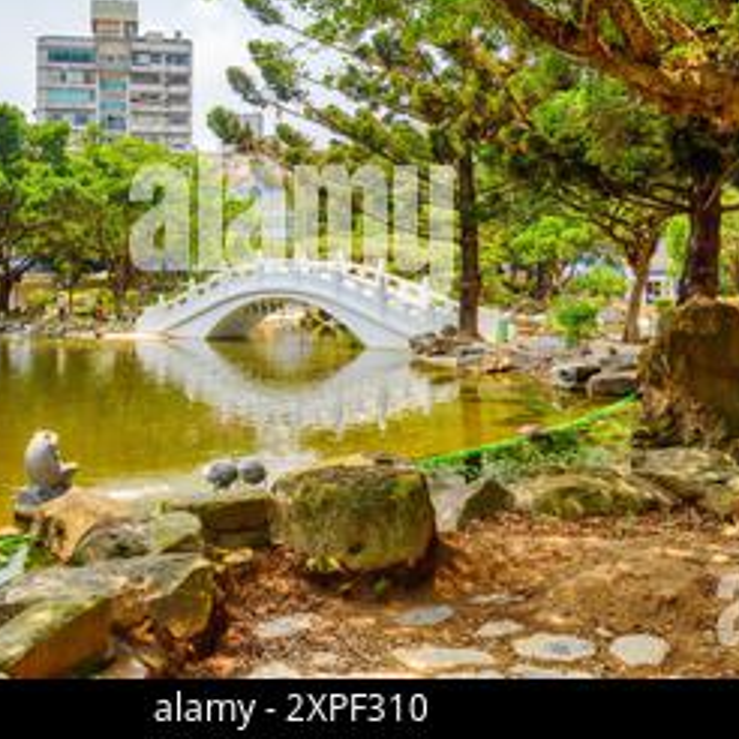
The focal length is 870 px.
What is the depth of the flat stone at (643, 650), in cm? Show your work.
Edge pixels: (608, 650), (670, 650)
Real span ≈ 20.2 cm
Apparent span = 670 - 608 = 62 px
Distance = focal length · real span / apparent span = 870 · 20.2 / 62 = 283.5 cm
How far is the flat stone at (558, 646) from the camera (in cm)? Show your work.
Edge pixels: (513, 645), (595, 650)
Real span ≈ 27.4 cm
Apparent span = √((595 - 513)² + (650 - 645)²) = 82 px
Distance = focal length · real span / apparent span = 870 · 27.4 / 82 = 290.7 cm
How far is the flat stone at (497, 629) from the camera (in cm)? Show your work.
Edge pixels: (475, 632), (524, 627)
Real span ≈ 17.7 cm
Apparent span = √((524 - 475)² + (632 - 627)²) = 49 px
Distance = focal length · real span / apparent span = 870 · 17.7 / 49 = 314.3 cm
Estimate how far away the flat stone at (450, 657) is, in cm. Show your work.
Edge pixels: (395, 658), (495, 658)
Real span ≈ 33.0 cm
Apparent span = 495 - 395 = 100 px
Distance = focal length · real span / apparent span = 870 · 33.0 / 100 = 287.1 cm
